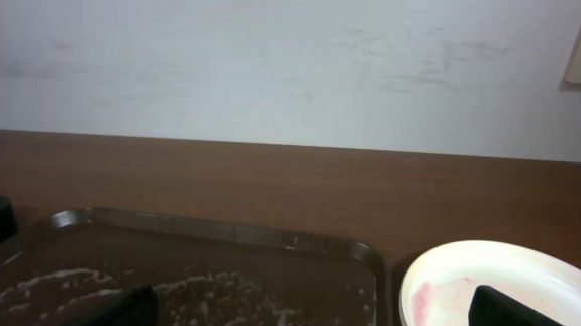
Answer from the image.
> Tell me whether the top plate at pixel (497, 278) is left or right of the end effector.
Right
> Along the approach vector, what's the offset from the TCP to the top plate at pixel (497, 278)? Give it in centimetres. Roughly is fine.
Roughly 19 cm
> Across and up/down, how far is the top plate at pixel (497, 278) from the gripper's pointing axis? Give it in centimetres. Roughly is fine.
Right by 19 cm / down by 16 cm
